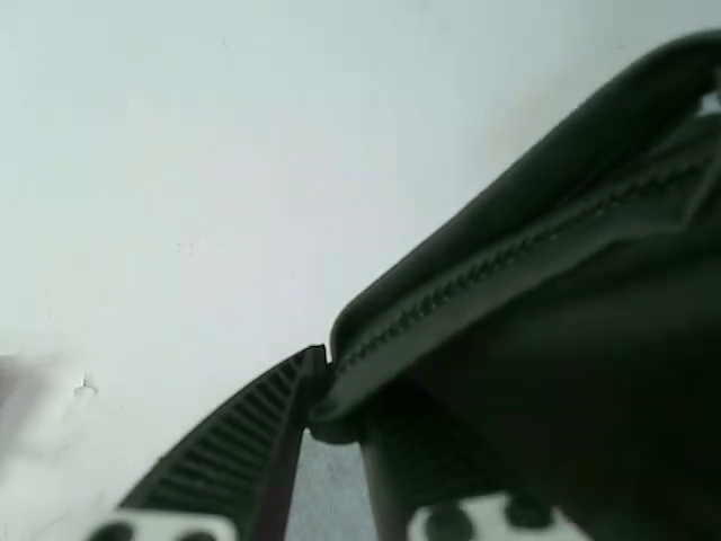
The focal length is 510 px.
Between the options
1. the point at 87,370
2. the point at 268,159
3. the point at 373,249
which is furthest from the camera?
the point at 87,370

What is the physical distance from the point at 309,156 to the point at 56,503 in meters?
0.403

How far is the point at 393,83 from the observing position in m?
0.287

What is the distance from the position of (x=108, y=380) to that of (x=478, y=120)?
0.322m

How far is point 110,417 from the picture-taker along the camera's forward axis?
40.8 centimetres

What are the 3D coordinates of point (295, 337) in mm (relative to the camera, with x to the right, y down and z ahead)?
(-47, 48, 375)

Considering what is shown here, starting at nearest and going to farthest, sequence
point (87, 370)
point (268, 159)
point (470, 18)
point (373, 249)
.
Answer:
1. point (470, 18)
2. point (268, 159)
3. point (373, 249)
4. point (87, 370)

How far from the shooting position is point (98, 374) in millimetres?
381

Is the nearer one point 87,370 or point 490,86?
point 490,86

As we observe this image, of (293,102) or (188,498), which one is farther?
(293,102)

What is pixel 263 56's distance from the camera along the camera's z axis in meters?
0.281

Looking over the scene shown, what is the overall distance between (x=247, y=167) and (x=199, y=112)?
4.0 centimetres

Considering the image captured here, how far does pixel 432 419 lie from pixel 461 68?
23.4 cm

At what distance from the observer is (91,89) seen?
28.9 centimetres

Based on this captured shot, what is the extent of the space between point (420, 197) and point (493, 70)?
84 mm

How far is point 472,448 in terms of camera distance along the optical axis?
0.094 meters

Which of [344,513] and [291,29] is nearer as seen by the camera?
[291,29]

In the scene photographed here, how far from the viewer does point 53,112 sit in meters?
0.292

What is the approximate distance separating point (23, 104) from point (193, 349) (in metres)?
0.189

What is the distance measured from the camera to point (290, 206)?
0.323 meters

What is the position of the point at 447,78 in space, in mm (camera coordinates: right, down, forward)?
(50, -108, 286)

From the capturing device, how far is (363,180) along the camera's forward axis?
0.315 metres

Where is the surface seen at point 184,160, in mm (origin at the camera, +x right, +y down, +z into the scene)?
(-105, -67, 308)
